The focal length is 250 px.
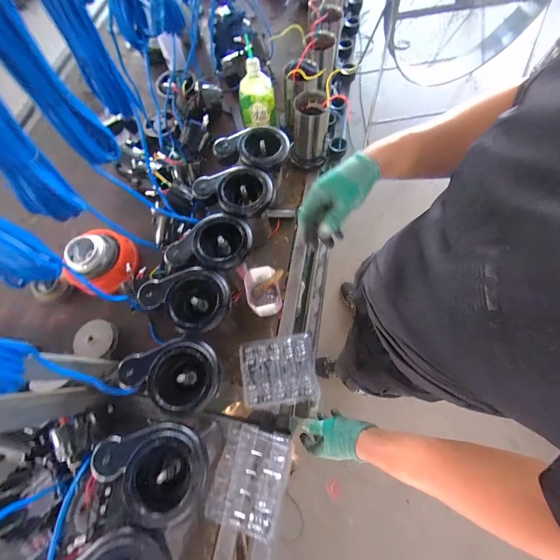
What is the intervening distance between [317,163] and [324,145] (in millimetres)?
50

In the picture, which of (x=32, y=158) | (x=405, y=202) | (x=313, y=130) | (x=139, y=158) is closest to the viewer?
(x=32, y=158)

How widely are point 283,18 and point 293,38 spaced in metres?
0.231

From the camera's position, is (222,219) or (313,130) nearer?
(222,219)

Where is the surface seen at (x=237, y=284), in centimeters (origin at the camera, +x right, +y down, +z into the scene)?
(-10.7, 1.1, 62.7)

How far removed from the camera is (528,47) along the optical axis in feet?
5.194

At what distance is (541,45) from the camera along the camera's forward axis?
1.399 m

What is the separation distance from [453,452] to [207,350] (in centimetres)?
40.0

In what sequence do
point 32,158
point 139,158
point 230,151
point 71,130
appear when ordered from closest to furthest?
point 32,158 → point 71,130 → point 230,151 → point 139,158

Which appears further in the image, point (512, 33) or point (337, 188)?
point (512, 33)

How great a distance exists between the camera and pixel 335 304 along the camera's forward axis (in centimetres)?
136.0

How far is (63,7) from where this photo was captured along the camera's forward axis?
1.008 feet

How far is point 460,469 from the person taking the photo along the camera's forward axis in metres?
0.336

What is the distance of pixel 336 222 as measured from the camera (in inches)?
15.04

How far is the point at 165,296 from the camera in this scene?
18.17 inches

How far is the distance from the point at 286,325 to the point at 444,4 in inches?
69.59

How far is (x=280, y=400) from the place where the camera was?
54.0cm

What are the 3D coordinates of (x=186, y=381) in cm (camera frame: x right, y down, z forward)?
(-15.6, 16.9, 41.9)

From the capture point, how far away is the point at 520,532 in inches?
10.69

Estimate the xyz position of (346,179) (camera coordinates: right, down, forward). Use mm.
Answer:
(99, -151, 377)

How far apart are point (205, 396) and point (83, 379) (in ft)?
0.688

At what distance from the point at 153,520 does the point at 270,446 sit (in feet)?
0.751
